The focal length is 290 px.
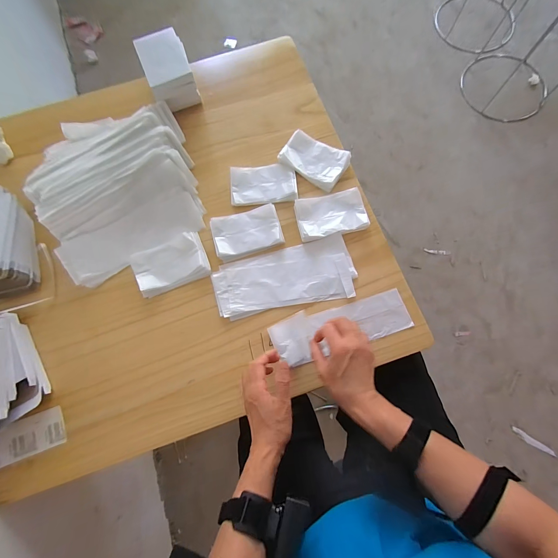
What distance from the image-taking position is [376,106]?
1160 mm

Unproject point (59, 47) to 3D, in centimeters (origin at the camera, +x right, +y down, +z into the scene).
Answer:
(-85.5, -90.1, 112.0)

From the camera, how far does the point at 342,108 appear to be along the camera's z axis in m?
1.14

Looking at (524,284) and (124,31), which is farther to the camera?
(124,31)

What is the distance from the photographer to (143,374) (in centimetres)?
49.8

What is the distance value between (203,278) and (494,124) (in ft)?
4.18

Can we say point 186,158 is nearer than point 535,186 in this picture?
Yes

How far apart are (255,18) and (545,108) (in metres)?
1.23

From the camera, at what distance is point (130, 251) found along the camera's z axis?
54.3cm

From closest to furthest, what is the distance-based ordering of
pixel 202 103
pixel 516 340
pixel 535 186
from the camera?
pixel 202 103, pixel 516 340, pixel 535 186

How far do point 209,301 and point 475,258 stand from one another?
92.9 cm

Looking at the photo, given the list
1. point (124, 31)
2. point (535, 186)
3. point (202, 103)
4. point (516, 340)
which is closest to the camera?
point (202, 103)

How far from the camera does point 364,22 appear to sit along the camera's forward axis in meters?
1.26

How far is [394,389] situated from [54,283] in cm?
66.2

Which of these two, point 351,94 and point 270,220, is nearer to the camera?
point 270,220

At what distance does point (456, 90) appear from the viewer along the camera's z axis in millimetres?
1135

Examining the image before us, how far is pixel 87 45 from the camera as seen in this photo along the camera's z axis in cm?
121.0

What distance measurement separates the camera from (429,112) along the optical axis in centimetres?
113.7

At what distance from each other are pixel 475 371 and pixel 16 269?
1.21 meters

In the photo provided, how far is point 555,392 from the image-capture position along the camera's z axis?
898mm

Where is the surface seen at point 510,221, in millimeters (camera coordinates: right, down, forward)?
(807, -199, 1002)

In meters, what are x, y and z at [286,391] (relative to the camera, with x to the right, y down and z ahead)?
(0.010, 0.151, 0.388)

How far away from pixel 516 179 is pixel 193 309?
1.22 meters
